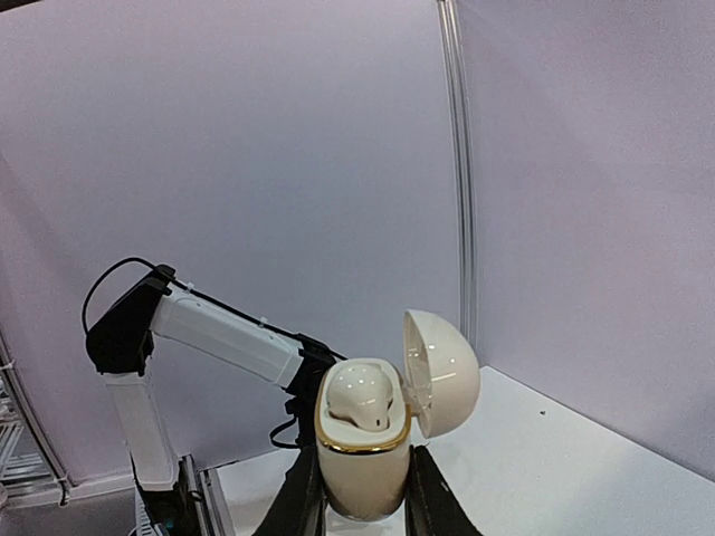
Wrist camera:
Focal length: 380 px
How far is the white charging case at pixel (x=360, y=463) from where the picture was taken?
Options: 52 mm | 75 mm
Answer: 75 mm
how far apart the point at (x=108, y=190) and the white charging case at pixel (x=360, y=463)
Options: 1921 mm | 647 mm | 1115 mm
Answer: 647 mm
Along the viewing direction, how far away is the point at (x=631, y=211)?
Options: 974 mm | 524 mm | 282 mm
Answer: 524 mm
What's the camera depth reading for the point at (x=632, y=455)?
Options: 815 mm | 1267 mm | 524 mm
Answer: 524 mm
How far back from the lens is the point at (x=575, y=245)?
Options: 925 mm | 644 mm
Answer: 644 mm
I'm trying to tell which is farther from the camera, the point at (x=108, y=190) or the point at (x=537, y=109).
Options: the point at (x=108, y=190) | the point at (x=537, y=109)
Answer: the point at (x=537, y=109)
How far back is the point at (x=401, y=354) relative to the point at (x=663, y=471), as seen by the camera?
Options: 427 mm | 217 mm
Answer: 427 mm
